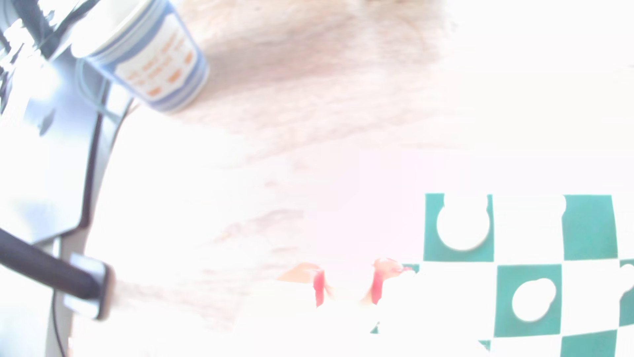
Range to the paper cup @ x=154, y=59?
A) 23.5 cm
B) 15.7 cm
A
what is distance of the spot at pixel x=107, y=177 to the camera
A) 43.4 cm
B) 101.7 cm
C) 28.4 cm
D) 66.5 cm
C
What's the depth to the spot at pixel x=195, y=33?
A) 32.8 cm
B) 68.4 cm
A
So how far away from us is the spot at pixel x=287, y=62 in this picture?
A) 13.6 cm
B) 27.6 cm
B
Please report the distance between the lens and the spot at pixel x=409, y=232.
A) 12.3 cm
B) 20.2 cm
B
